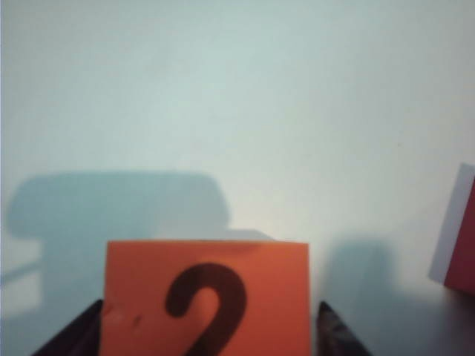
If this photo were mirrored left-to-right, would the red block at (461, 274) then appear to the left of the orange block at (183, 298)? -> yes
If the arm must approach the orange block at (183, 298) from the side without crossing over the red block at (461, 274) in the image, should it come from the right or left? -> left
